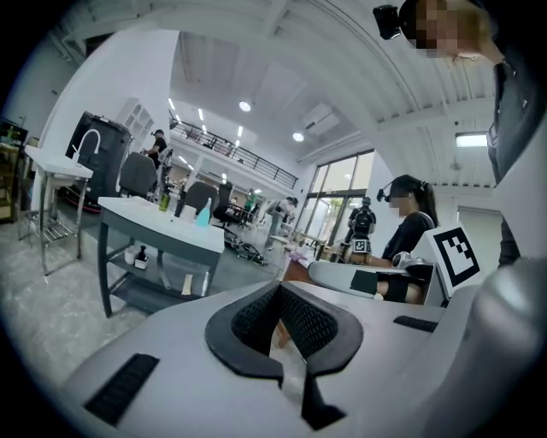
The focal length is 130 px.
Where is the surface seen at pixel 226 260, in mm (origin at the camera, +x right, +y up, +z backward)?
(-641, -542, -1542)

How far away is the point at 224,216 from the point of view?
2.470 metres

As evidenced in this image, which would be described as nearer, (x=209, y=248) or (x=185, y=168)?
(x=209, y=248)

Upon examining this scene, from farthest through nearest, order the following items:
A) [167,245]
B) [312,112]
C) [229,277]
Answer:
[312,112] > [229,277] > [167,245]

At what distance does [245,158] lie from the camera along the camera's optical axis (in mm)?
6389

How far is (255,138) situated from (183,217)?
714.2cm

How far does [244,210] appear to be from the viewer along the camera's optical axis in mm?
4934

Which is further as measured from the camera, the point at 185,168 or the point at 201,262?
the point at 185,168

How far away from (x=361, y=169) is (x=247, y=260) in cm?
476.2

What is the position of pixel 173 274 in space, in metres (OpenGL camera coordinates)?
(-0.656, -0.357, -0.654)

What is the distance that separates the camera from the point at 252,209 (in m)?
5.152

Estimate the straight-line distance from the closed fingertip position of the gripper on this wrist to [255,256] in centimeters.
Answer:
187.8

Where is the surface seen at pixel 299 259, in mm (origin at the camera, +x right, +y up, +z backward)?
(197, -356, -1065)

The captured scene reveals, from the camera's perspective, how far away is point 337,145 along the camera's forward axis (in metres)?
4.653

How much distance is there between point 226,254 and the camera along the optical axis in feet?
5.642

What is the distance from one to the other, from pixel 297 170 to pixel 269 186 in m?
2.058

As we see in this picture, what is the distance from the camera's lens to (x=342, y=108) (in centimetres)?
125.7

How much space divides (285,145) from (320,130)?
8.061ft

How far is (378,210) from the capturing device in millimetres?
2776

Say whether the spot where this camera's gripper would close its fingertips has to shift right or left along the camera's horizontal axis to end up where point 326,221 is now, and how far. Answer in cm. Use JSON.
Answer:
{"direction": "right", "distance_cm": 194.2}

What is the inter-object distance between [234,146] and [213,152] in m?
1.281

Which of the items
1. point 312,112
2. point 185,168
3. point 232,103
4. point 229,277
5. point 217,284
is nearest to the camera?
point 217,284

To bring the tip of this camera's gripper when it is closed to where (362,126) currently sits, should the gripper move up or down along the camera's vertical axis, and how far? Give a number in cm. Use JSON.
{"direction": "up", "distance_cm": 132.5}

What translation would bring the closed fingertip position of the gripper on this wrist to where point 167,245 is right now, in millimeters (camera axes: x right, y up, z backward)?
(-491, -67, -361)

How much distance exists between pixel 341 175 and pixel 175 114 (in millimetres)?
9485

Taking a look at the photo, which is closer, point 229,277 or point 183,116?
point 229,277

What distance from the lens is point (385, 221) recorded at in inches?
99.47
